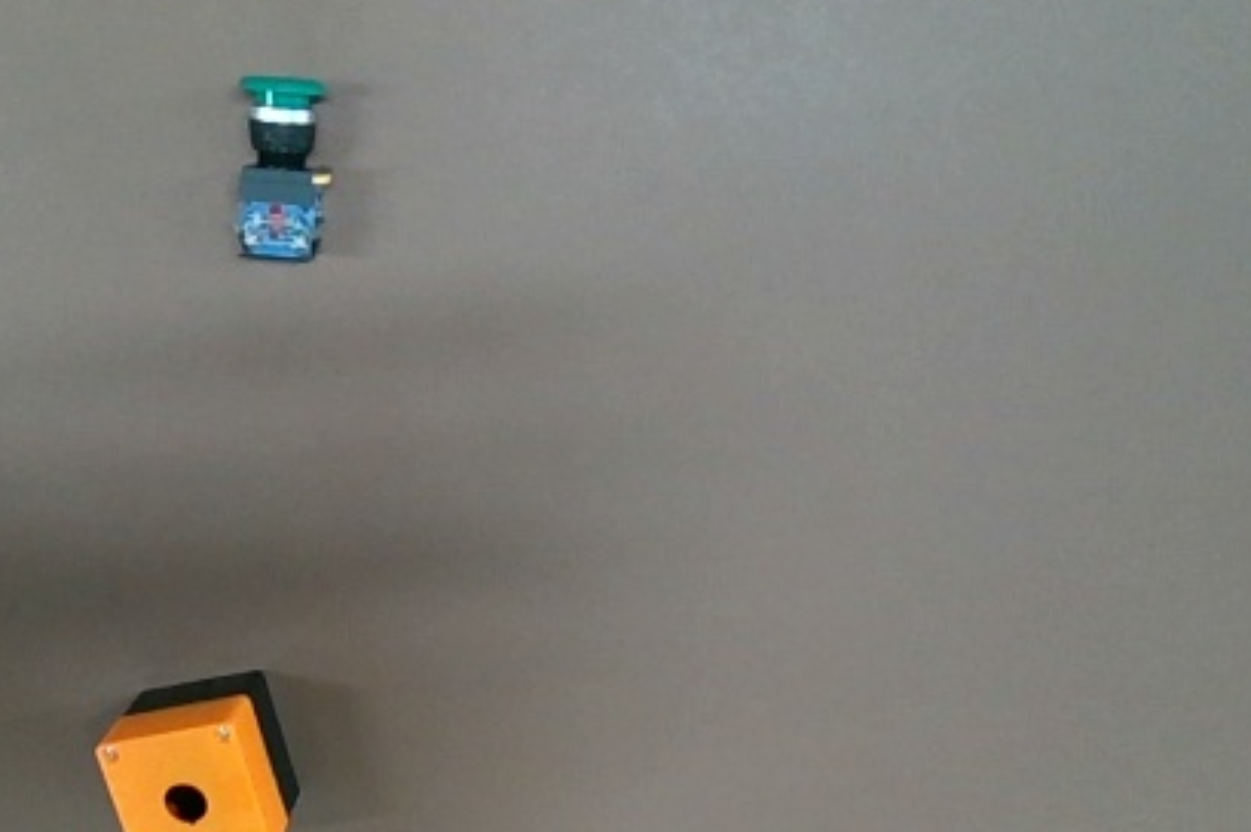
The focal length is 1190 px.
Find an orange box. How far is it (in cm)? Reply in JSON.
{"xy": [194, 763], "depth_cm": 57.9}
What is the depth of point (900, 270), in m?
0.55
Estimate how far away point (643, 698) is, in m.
0.63
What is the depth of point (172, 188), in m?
0.56
